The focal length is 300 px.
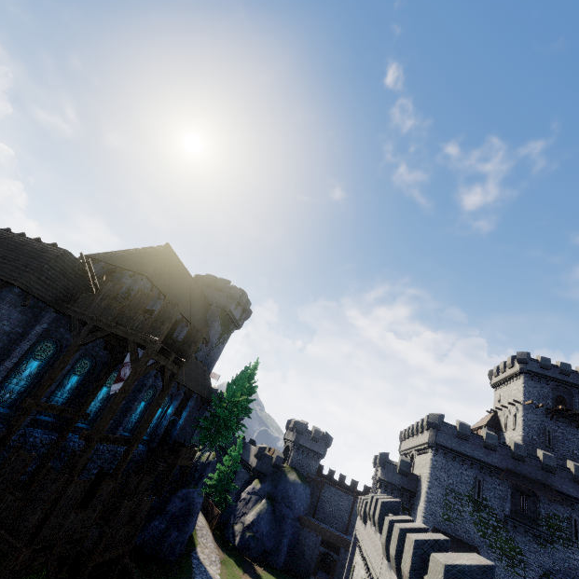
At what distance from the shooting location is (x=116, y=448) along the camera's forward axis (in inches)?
907

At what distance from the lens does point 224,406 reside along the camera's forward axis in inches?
1357

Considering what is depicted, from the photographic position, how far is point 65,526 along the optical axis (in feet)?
39.0

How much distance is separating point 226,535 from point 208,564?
10.1 m

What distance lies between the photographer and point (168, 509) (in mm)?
27363

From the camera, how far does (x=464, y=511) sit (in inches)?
1338

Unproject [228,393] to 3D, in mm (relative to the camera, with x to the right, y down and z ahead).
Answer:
(-6869, 11867, 33885)

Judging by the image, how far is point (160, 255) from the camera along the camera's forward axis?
28.9m

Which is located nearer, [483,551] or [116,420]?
[116,420]

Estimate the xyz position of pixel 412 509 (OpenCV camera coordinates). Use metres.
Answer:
(15.74, 28.21, 38.49)

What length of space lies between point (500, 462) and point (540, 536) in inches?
277

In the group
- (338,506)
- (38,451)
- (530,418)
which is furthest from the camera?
(338,506)

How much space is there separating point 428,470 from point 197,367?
30633 mm

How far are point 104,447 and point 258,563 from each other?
28111 mm

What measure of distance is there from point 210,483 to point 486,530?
114ft

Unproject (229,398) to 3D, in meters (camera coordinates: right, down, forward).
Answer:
(-6.80, 12.46, 34.08)

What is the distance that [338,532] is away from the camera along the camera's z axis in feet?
139

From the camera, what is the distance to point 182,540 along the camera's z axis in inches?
1120

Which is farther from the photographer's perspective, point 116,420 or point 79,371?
point 116,420

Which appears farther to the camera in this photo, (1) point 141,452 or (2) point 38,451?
(1) point 141,452

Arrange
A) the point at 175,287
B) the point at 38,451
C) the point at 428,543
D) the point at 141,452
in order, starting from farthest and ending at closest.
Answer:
the point at 175,287
the point at 141,452
the point at 38,451
the point at 428,543

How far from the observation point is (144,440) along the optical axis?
26.5 metres

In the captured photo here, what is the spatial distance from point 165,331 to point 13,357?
7722 mm
